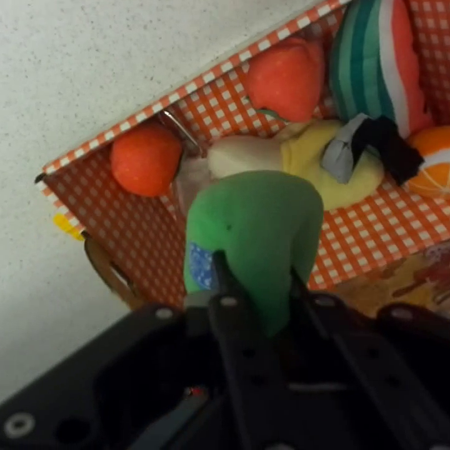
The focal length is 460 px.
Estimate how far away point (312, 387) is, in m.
0.098
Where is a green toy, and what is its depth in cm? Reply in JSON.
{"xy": [255, 216], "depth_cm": 15.9}
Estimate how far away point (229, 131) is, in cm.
35.7
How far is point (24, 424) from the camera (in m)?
0.084
